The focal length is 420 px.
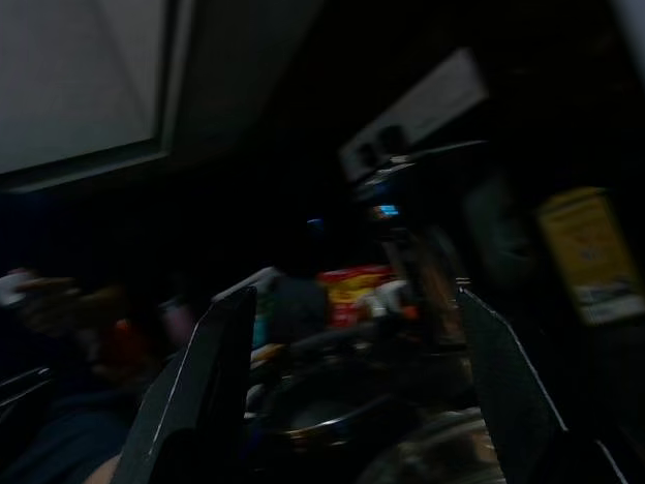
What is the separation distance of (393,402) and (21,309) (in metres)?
0.660

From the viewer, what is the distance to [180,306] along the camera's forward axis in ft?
3.492

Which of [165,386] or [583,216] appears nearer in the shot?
[165,386]

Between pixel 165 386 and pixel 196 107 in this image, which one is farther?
pixel 196 107

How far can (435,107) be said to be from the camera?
683mm

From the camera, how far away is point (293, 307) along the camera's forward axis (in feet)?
2.602

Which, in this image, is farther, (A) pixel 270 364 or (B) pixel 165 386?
(A) pixel 270 364

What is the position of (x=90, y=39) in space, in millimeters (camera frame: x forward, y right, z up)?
(878, -489, 426)

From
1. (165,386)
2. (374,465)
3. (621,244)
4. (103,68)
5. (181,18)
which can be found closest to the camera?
(165,386)

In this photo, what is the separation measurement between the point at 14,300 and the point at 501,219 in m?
0.783

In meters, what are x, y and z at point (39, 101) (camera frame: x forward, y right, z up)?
(0.948, -0.642, 0.318)

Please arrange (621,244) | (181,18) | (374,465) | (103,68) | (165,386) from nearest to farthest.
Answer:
(165,386) → (374,465) → (621,244) → (181,18) → (103,68)

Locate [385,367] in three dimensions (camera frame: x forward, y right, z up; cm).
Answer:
(57.6, 8.5, -17.1)

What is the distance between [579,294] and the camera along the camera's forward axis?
1.475 feet

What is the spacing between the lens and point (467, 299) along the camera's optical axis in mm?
102

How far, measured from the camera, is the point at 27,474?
23.87 inches

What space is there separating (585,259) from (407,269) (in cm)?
18.6

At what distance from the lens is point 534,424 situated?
0.070 m

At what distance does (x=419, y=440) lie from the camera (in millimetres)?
280

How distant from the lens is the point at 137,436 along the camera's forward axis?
0.204ft

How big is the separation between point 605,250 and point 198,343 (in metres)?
0.478

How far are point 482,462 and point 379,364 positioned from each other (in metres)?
0.337

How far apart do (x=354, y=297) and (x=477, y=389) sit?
707 mm
